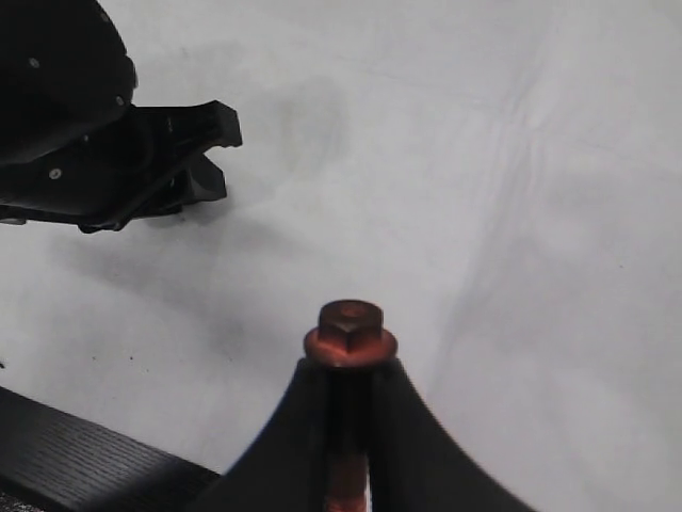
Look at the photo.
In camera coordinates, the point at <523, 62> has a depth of 39 cm.
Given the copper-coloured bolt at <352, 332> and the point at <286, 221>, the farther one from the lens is the point at <286, 221>.
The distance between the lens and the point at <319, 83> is 39 cm.
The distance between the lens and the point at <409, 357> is 36 cm.
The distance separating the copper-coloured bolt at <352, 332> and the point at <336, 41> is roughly 34 cm.
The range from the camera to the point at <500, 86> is 39 cm.
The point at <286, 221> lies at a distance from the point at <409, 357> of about 13 cm.
